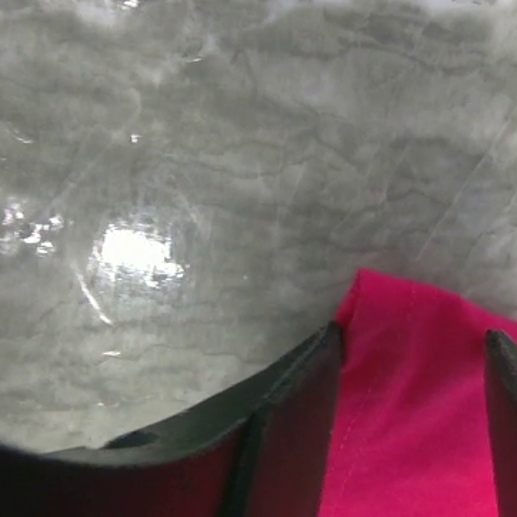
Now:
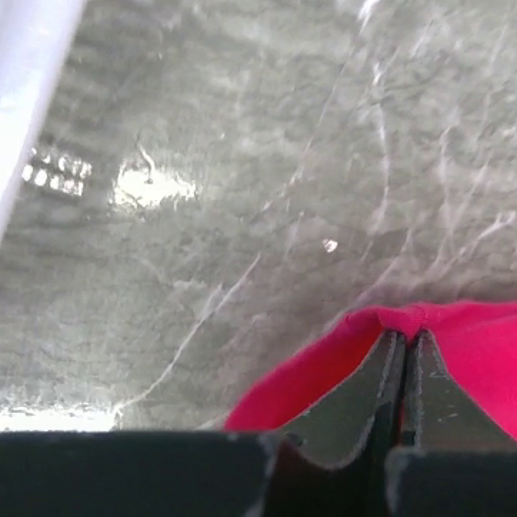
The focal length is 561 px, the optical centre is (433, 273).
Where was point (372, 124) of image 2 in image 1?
[509, 259]
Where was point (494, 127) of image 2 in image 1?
out of view
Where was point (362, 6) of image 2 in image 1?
out of view
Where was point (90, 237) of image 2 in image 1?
[16, 431]
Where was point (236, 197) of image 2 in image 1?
hidden
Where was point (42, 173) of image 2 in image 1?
out of view
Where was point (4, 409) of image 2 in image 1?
out of view
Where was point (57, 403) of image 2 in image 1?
out of view
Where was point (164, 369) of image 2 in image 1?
out of view
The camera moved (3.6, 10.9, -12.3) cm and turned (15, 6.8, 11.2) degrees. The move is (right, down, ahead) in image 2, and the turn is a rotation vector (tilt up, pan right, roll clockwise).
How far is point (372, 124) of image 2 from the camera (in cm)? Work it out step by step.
Same point in image 1: (509, 259)
Lens distortion: small
With the camera's turn undone = (509, 259) rotated by (-15, -6.8, -11.2) degrees = (453, 399)
Disparity in y = 399 − 124 = 275 px
Pixels from centre = 399 − 273 = 126 px
Depth = (focal length × move down − pixels from centre × move ahead) / disparity = (561 × 10.9 − 126 × (-12.3)) / 275 = (6114.9 − (-1549.8)) / 275 = 7664.7 / 275 = 27.9 cm
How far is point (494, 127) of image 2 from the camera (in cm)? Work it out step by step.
Same point in image 1: out of view, so can't triangulate
Depth ≈ 30.8 cm
